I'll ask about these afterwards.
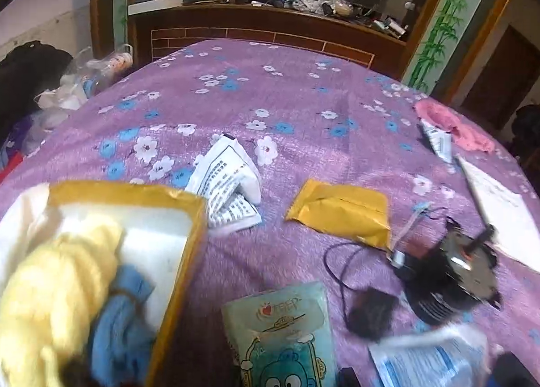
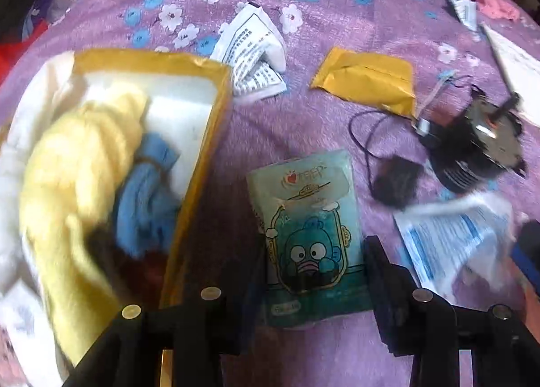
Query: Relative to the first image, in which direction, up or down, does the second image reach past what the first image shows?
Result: Down.
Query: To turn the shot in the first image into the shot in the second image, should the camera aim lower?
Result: Yes.
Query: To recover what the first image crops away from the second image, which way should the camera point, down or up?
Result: Down.
